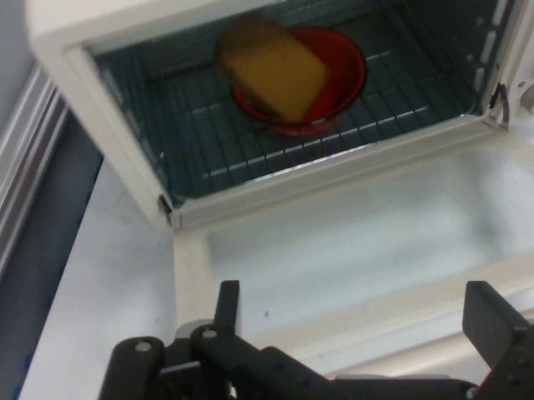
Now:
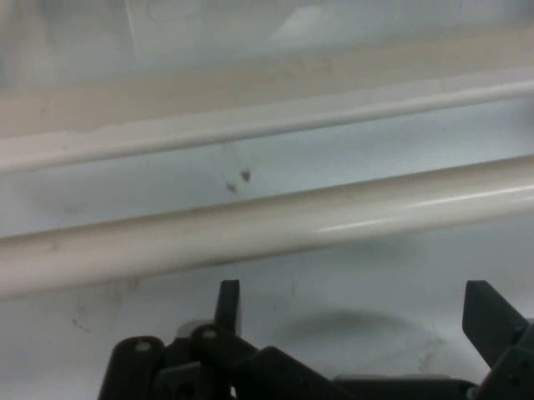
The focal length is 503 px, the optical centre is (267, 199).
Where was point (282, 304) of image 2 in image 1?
out of view
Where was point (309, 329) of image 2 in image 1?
out of view
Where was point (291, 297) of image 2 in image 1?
out of view
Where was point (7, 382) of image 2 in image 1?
out of view
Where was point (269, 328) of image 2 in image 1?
out of view
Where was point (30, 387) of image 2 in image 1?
out of view
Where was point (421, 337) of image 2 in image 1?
out of view
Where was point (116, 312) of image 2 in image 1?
out of view
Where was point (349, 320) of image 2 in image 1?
out of view
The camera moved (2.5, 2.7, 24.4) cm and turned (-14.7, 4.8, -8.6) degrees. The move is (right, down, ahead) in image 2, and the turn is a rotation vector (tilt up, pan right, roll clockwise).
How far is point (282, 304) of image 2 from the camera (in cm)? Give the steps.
In image 1: out of view, so can't triangulate
Depth: about 30.8 cm
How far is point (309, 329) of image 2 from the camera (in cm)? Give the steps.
In image 1: out of view, so can't triangulate
Depth: about 30.4 cm
